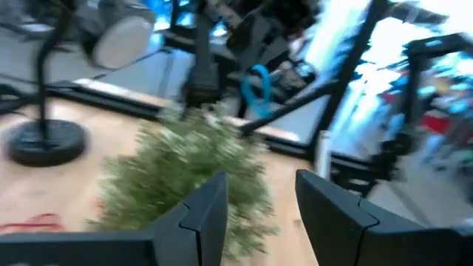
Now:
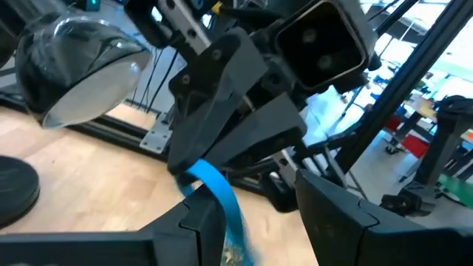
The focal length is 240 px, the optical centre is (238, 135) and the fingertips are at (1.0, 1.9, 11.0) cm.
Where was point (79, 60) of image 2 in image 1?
[110, 19]
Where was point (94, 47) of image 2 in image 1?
[119, 10]
